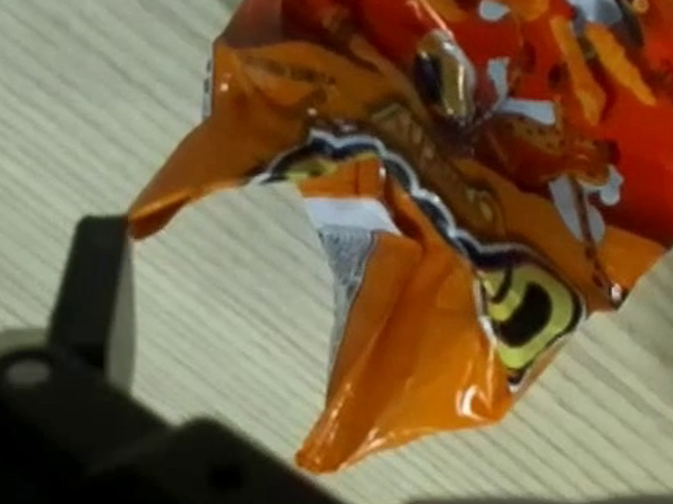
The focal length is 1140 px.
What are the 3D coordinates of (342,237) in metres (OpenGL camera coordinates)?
(0.001, 0.003, -0.234)

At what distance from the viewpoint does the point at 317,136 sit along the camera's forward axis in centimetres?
17.8

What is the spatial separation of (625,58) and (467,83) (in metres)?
0.038

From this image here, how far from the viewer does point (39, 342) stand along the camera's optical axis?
120 millimetres

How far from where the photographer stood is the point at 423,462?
29.9 cm

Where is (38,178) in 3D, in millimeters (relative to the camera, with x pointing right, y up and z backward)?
(-69, 17, -259)

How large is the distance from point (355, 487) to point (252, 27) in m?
0.149

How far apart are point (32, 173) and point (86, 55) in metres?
0.033

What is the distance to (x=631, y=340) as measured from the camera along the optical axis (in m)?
0.279

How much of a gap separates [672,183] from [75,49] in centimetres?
12.6

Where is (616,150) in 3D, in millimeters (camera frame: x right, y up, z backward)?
(52, 19, -217)

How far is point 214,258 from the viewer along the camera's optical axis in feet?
0.883

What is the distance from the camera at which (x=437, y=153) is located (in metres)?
0.187

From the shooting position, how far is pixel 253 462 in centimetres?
9.3

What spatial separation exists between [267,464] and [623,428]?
0.214 m

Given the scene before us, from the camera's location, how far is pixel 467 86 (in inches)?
7.72

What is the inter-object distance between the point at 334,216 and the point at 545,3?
0.060 metres

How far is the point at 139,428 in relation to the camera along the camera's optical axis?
10.3cm
